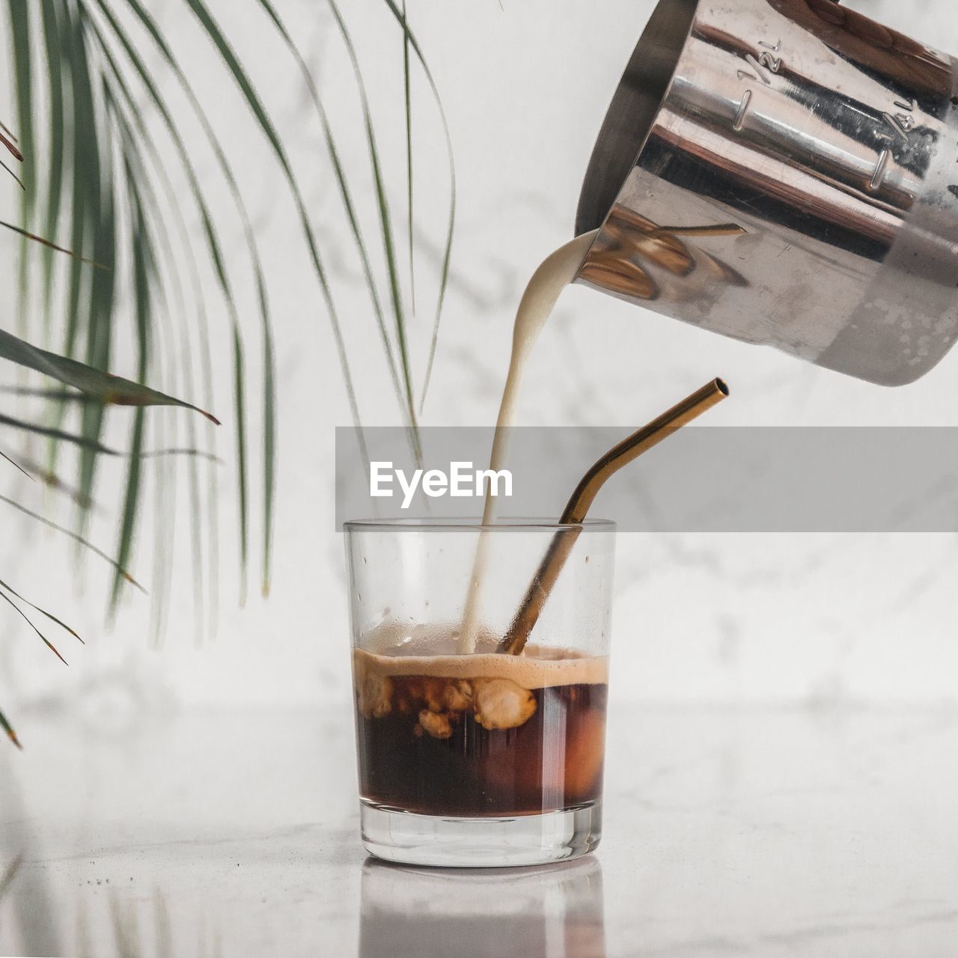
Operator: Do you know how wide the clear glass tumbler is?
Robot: 2.9 in
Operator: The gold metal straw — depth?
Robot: 20.7 in
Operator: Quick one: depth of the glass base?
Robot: 20.0 in
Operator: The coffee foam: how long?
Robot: 3.0 in
